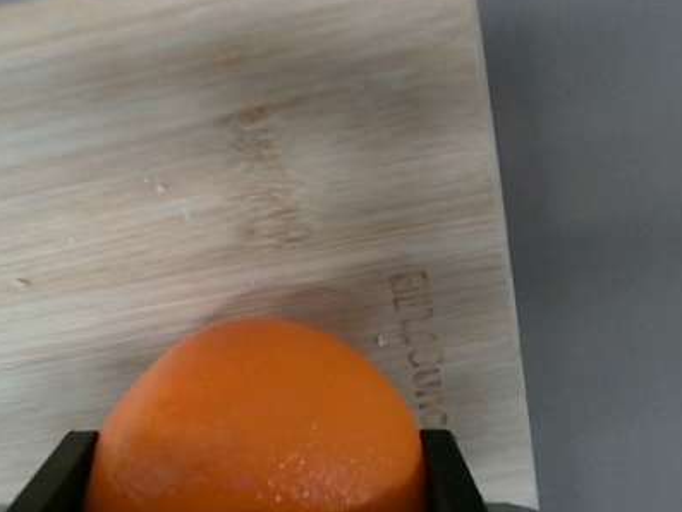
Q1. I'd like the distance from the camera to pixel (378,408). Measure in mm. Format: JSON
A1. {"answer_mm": 142}

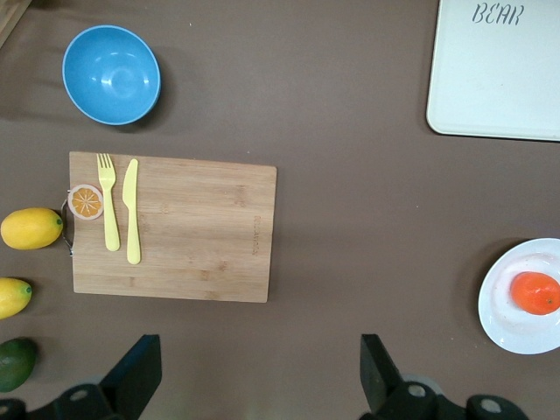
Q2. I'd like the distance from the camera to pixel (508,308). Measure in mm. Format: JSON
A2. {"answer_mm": 636}

